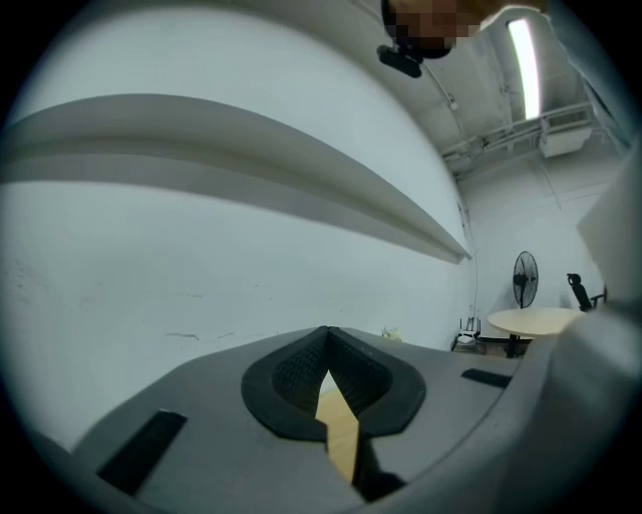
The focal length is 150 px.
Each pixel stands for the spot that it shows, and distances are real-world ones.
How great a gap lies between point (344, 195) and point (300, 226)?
25.1 centimetres

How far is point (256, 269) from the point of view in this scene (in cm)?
37.4

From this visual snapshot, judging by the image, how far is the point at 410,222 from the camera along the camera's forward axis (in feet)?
2.785

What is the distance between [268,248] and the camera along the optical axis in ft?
1.307

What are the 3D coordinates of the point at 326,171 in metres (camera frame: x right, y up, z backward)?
(0.013, 0.273, -0.448)

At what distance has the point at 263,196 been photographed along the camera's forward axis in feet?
1.321

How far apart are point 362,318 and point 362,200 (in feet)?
1.638

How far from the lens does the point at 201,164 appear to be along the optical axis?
304 millimetres

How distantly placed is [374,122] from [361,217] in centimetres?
44.0

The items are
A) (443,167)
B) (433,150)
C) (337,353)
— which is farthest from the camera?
(443,167)

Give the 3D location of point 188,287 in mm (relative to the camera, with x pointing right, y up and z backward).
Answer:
(-307, -72, -276)

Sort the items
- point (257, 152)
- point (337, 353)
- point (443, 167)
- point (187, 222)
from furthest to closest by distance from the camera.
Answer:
point (443, 167)
point (257, 152)
point (187, 222)
point (337, 353)

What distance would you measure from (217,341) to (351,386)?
371 millimetres

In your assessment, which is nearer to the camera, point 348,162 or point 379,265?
point 348,162

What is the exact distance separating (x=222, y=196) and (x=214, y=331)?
340 mm

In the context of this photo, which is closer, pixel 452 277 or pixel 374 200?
pixel 374 200

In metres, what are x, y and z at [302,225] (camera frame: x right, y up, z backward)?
(-0.062, 0.096, -0.466)

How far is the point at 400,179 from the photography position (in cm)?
55.1

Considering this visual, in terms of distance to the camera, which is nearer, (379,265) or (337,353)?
(337,353)

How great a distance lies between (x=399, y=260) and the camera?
778 millimetres

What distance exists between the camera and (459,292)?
5.791ft

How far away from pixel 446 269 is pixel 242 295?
72.89 inches

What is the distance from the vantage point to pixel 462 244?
1.424 metres
